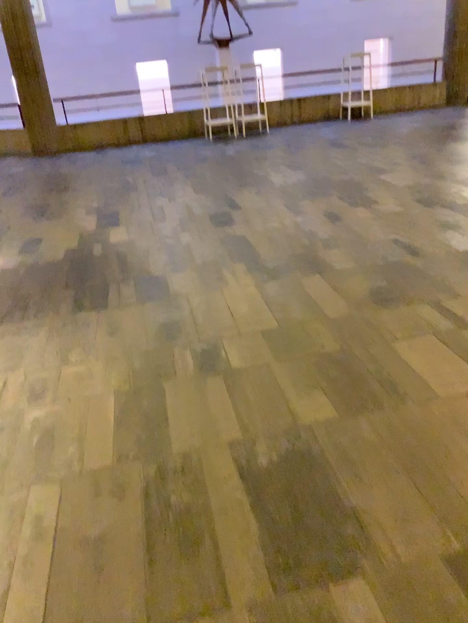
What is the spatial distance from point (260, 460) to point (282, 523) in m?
0.27

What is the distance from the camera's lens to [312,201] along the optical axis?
457 centimetres

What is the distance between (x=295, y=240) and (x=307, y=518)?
2.54 m

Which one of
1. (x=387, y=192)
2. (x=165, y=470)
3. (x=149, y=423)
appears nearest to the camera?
(x=165, y=470)

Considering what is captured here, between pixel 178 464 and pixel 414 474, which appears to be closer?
pixel 414 474

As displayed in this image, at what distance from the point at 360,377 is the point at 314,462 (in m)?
0.54

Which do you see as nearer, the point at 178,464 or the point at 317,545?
the point at 317,545

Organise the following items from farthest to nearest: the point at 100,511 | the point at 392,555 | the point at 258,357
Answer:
1. the point at 258,357
2. the point at 100,511
3. the point at 392,555

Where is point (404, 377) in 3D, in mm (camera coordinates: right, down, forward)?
(687, 290, 2070)

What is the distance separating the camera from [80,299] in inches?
121

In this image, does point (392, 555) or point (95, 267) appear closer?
point (392, 555)

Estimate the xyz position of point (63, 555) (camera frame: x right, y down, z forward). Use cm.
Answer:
(-47, 70, 144)

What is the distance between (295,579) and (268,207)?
12.0 ft

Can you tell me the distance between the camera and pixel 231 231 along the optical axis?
411cm

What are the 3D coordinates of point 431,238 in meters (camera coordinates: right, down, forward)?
(1.40, -0.47, 3.64)

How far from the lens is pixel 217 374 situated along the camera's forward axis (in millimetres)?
2236

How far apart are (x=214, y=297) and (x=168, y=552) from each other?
173cm

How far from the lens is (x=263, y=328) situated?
258 cm

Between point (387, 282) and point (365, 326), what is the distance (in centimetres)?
58

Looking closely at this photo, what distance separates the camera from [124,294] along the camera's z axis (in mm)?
3100

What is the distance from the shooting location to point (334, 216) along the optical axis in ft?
13.7

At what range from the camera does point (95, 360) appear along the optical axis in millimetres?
2418

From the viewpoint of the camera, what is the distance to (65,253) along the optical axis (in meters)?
3.86
